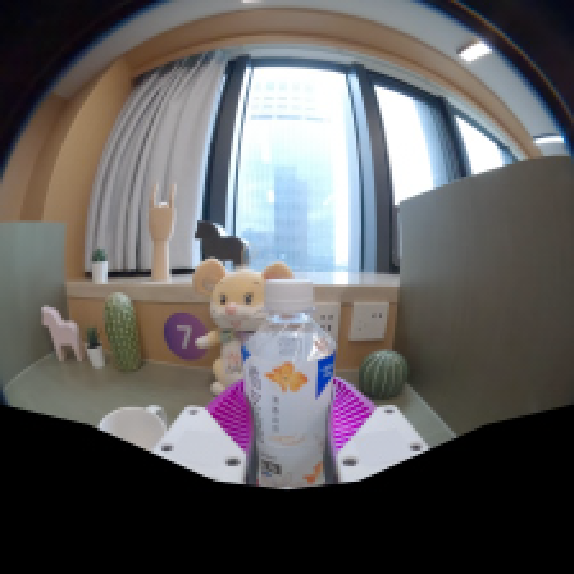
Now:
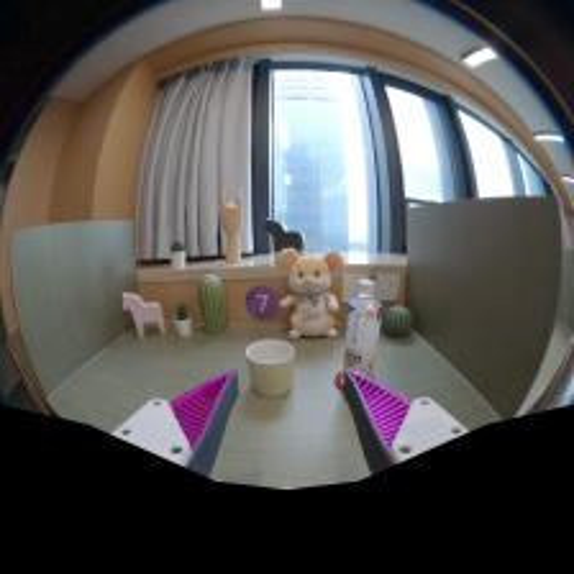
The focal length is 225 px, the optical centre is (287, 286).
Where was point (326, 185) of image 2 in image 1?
[299, 191]
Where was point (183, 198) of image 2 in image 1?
[126, 201]
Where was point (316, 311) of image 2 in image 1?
hidden
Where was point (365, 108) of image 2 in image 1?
[349, 108]
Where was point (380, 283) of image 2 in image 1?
[358, 314]
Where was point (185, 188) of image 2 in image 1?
[131, 189]
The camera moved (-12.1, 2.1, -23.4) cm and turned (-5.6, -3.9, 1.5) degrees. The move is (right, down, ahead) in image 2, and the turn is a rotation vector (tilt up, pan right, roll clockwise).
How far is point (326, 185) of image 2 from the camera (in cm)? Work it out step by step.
In image 1: (299, 191)
Lens distortion: too large to triangulate
Estimated depth ≈ 126.6 cm
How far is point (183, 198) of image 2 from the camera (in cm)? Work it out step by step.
In image 1: (126, 201)
Lens distortion: too large to triangulate
Estimated depth ≈ 91.7 cm
